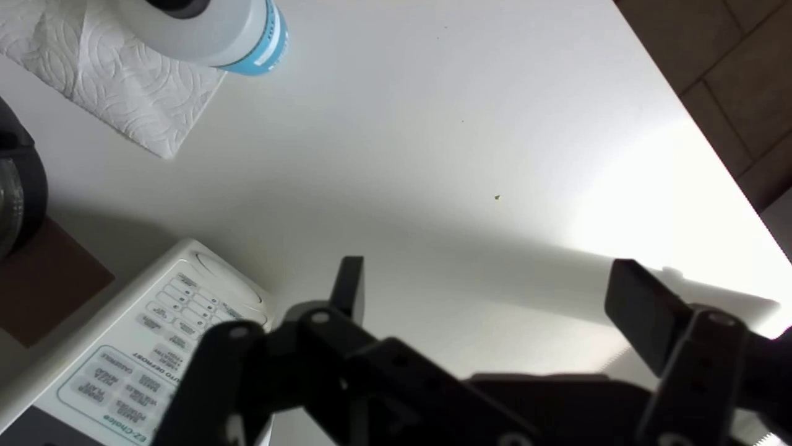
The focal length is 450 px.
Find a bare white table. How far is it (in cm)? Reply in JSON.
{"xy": [402, 155], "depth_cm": 41.5}
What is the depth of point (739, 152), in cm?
124.0
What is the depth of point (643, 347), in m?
0.139
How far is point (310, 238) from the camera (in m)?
0.426
